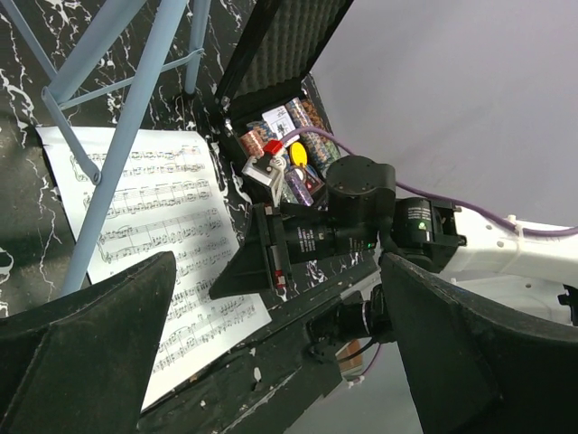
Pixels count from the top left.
(1) Suppose the gripper picks items starting from the bottom of the frame and working up. Which of the stand leg at pixel column 137, row 101 or the page at pixel column 167, row 207 does it pick second?
Solution: the stand leg
(2) Is the page at pixel column 167, row 207 closer to the image's right edge than to its left edge?
Solution: no
(3) If a level laser beam moves upward across the image from its bottom, which of the stand leg at pixel column 137, row 101 or the page at pixel column 167, row 207 does it cross first?
Solution: the page
(4) In which direction, left or right, would the page at pixel column 167, row 207 travel across the frame if it were brought toward the middle?
Solution: right
